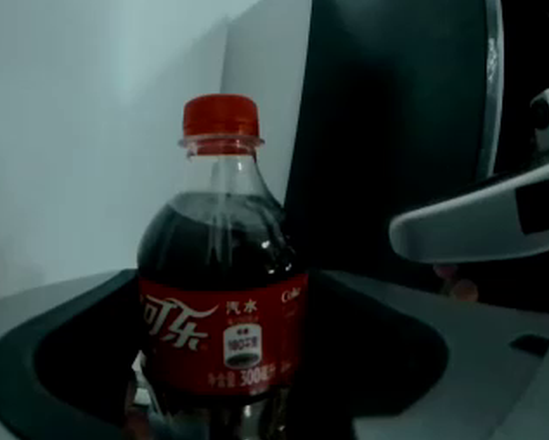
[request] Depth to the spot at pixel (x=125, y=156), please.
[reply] 34.2 cm
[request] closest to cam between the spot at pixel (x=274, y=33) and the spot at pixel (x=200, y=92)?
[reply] the spot at pixel (x=200, y=92)
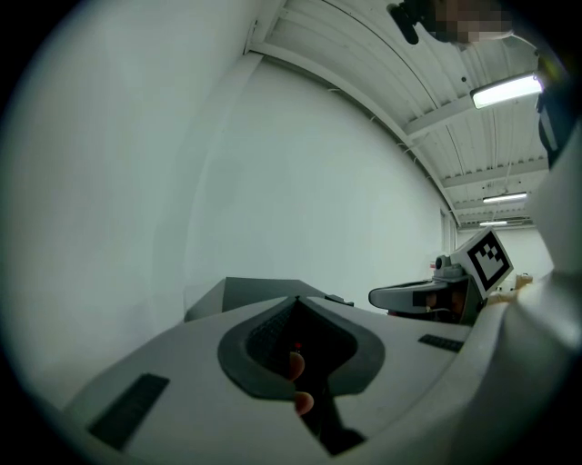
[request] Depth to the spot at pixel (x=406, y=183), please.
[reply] 137.7 cm
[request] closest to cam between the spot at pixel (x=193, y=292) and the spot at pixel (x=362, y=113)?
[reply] the spot at pixel (x=193, y=292)
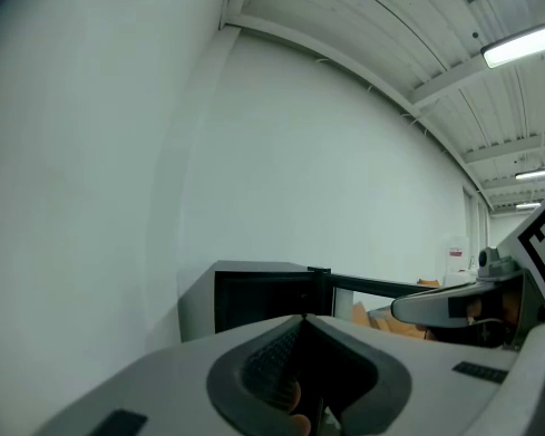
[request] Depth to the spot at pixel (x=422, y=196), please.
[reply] 139.9 cm
